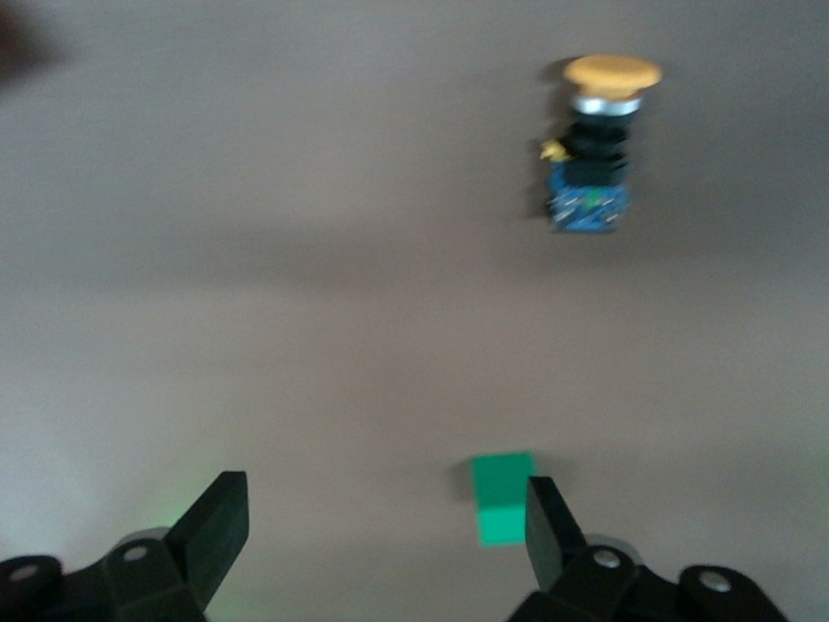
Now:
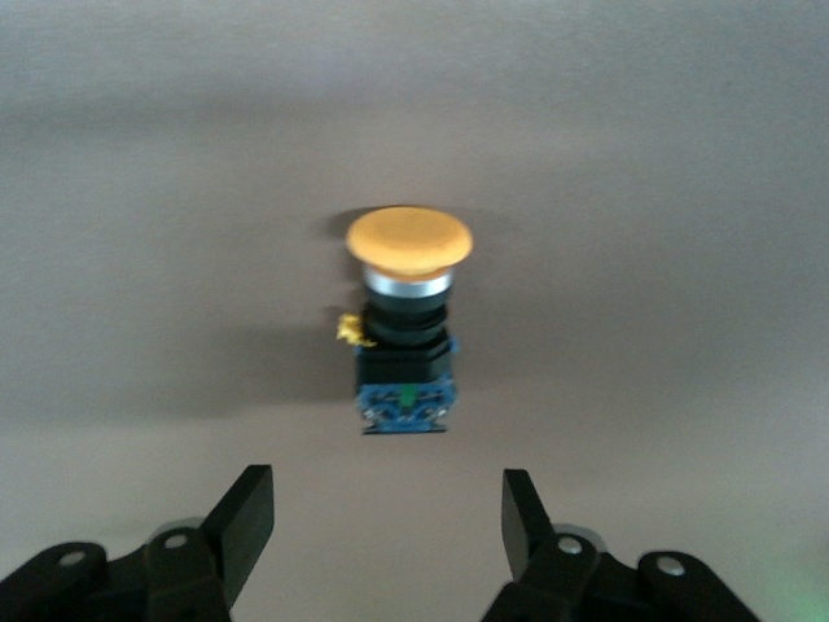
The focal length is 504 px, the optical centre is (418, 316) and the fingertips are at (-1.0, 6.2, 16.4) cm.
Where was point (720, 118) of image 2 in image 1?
out of view
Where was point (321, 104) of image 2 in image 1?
out of view
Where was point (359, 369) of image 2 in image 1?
[559, 179]
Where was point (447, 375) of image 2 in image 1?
[623, 184]
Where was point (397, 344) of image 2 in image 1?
[591, 155]
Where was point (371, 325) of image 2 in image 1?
[573, 143]
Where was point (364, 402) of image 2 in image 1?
[557, 206]
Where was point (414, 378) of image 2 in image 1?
[601, 183]
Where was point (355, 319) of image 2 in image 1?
[558, 142]
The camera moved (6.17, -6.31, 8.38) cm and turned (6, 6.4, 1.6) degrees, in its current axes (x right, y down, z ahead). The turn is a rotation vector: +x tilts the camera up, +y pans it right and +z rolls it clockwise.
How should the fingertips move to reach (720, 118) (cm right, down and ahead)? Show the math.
In image 1: out of view, so can't triangulate
Estimated depth ≈ 16.7 cm
Right of the camera = (x - centre x) × depth / focal length = (720 - 418) × 16.7 / 504 = 10.0 cm
Down from the camera = (y - centre y) × depth / focal length = (118 - 316) × 16.7 / 504 = -6.6 cm
Offset = (right, down, depth) - fingertips = (10.0, -6.6, 16.7) - (-1.0, 6.2, 16.4) = (11.0, -12.8, 0.3) cm
Would closing now pinch that exact spot? no
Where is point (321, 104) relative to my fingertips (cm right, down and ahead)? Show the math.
In image 1: out of view, so can't triangulate
Estimated depth ≈ 15.4 cm
Right of the camera = (x - centre x) × depth / focal length = (321 - 418) × 15.4 / 504 = -3.0 cm
Down from the camera = (y - centre y) × depth / focal length = (104 - 316) × 15.4 / 504 = -6.5 cm
Offset = (right, down, depth) - fingertips = (-3.0, -6.5, 15.4) - (-1.0, 6.2, 16.4) = (-2.0, -12.7, -1.0) cm
Would closing now pinch that exact spot? no
